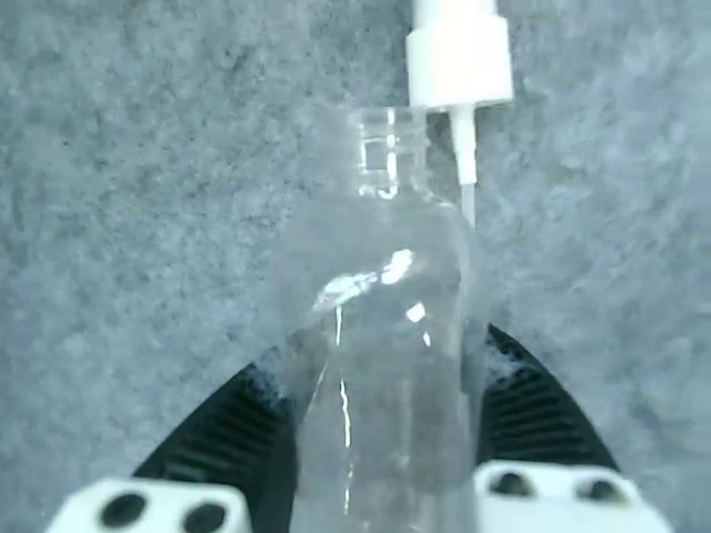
Q1. In this picture, how far from the camera is the spot at pixel column 237, row 338 (cm)?
A1. 14.2

Q2. Does the grey carpet at column 133, row 166 lie beyond 20 cm of the camera?
A2. No.

Q3. How far apart are the spot at pixel column 587, row 179 and the grey carpet at column 133, row 166 in real space, point to point (cm)?
A3. 11.5

Q4. Along the camera's depth axis, how much farther is the spot at pixel column 694, row 229 than the spot at pixel column 488, row 71 (cm)?
A4. 2.6

Q5. How much distance separates the camera from the spot at pixel column 478, row 228 (cm)?
A5. 12.9

